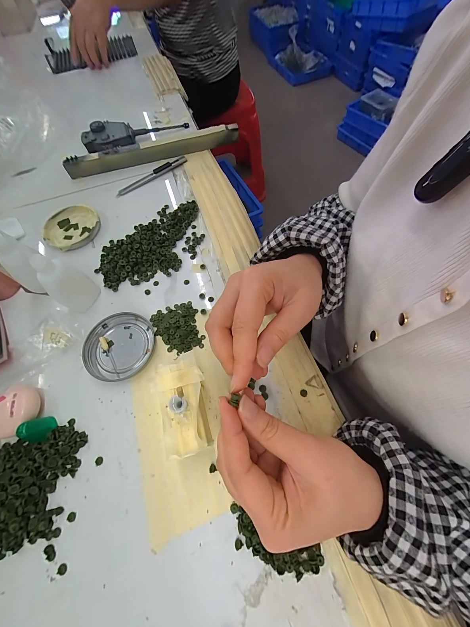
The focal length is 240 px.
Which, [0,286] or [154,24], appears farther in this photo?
[154,24]

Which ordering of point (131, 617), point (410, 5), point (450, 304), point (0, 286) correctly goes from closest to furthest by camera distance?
point (450, 304), point (131, 617), point (0, 286), point (410, 5)

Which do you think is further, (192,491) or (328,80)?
(328,80)

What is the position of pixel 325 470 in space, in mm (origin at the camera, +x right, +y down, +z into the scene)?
(56, 96, 148)

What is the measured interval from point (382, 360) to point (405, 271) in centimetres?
8.1

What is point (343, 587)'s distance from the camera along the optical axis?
186 millimetres

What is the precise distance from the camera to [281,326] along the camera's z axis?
6.97 inches

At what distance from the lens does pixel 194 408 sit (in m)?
0.217

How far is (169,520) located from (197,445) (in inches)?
2.86

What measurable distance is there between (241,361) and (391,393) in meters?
0.150

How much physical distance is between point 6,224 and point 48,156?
0.181 metres

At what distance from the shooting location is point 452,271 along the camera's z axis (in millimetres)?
166

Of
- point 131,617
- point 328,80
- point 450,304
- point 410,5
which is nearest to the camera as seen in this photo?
point 450,304

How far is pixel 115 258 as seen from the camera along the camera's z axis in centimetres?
32.9

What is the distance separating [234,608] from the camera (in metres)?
0.185

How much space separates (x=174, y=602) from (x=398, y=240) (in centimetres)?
34.3

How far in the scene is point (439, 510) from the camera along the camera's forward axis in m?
0.154

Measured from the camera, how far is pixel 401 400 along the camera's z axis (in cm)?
20.4

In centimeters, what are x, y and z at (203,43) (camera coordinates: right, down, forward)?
(-11.4, -96.3, 86.1)

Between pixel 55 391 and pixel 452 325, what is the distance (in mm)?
366

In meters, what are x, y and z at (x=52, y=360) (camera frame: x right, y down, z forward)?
(-0.201, 0.052, 0.265)

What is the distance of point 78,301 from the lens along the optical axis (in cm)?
29.2

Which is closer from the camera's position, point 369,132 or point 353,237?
point 353,237
